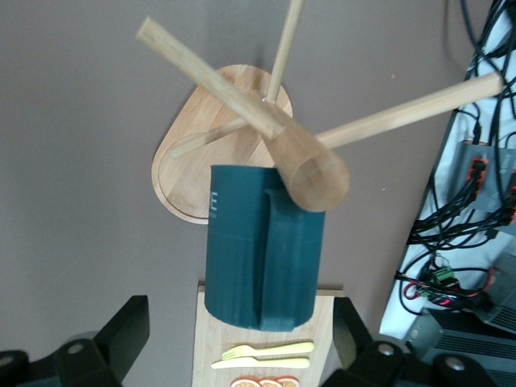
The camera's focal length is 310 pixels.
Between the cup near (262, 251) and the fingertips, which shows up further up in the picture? The cup near (262, 251).
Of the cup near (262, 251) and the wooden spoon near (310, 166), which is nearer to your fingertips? The cup.
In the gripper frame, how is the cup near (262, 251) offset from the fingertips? 1.1 cm right, 3.2 cm up and 0.9 cm forward.
